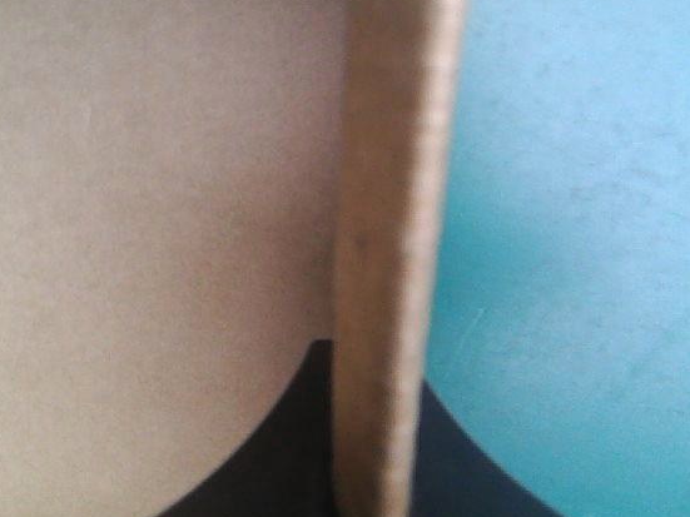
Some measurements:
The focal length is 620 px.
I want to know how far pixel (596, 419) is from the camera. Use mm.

About 164 millimeters

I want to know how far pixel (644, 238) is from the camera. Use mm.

About 150 millimeters

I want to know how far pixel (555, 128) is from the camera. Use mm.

About 145 millimeters

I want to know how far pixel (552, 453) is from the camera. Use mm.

About 168 millimeters

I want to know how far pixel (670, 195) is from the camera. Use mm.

About 146 millimeters

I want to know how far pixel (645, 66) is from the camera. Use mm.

About 139 millimeters

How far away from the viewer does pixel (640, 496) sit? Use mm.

About 169 millimeters

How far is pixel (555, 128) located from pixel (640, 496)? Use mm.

About 101 millimeters

